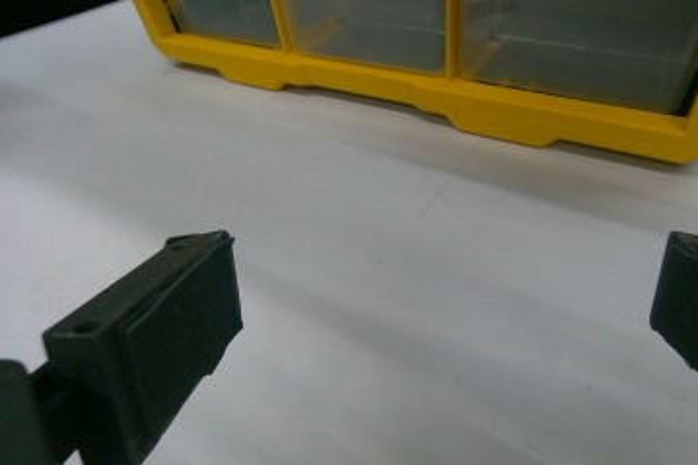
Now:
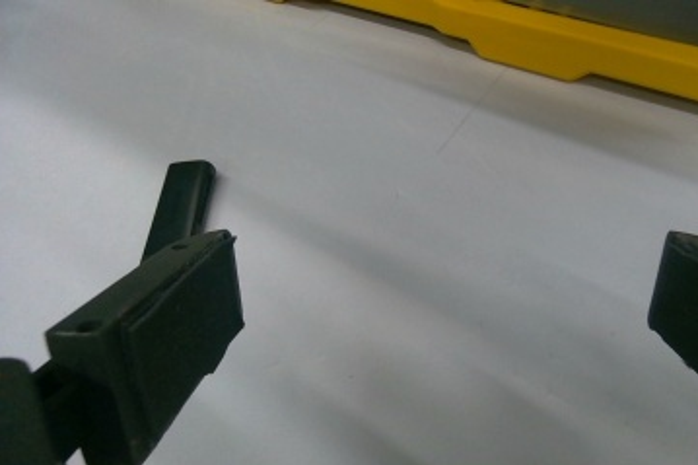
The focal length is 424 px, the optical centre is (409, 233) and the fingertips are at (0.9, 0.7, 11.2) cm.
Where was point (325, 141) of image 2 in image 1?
[313, 211]
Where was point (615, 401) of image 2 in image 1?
[598, 454]
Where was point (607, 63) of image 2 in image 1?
[574, 130]
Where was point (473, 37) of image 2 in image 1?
[450, 113]
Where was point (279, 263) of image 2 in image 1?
[265, 327]
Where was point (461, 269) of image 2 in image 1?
[441, 327]
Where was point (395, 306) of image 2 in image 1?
[376, 366]
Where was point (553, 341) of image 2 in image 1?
[533, 395]
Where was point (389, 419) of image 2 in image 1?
out of view
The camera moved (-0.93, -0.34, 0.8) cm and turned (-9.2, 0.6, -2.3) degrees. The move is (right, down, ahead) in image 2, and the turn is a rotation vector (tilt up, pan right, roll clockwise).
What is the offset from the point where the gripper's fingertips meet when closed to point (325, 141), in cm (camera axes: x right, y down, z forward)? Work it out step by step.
Same point in image 1: (313, 211)
Lens distortion: small
With the camera's turn undone = (313, 211) rotated by (9.2, -0.6, 2.3) degrees = (308, 137)
Parallax in x = 308 - 325 = -17 px
Pixels from centre = 308 - 409 = -101 px
Depth = (focal length * move right - pixels from centre * move ahead) / parallax = (424 * (-0.93) - (-101) * 0.8) / (-17) = (-394.32 - (-80.8)) / (-17) = -313.52 / (-17) = 18.4 cm
Right of the camera = (x - centre x) * depth / focal length = (325 - 409) * 18.4 / 424 = -3.6 cm
Down from the camera = (y - centre y) * depth / focal length = (141 - 233) * 18.4 / 424 = -4.0 cm
From the fingertips = (right, down, depth) - fingertips = (-3.6, -4.0, 18.4) - (0.9, 0.7, 11.2) = (-4.5, -4.7, 7.2) cm
Between the fingers? no
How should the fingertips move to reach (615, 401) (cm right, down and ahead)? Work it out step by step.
Same point in image 1: (598, 454)
Lens distortion: small
With the camera's turn undone = (598, 454) rotated by (9.2, -0.6, 2.3) degrees = (573, 379)
Parallax in x = 573 - 615 = -42 px
Pixels from centre = 573 - 409 = 164 px
Depth = (focal length * move right - pixels from centre * move ahead) / parallax = (424 * (-0.93) - 164 * 0.8) / (-42) = (-394.32 - 131.2) / (-42) = -525.52 / (-42) = 12.5 cm
Right of the camera = (x - centre x) * depth / focal length = (615 - 409) * 12.5 / 424 = 6.1 cm
Down from the camera = (y - centre y) * depth / focal length = (401 - 233) * 12.5 / 424 = 5.0 cm
From the fingertips = (right, down, depth) - fingertips = (6.1, 5.0, 12.5) - (0.9, 0.7, 11.2) = (5.2, 4.3, 1.3) cm
Between the fingers? no
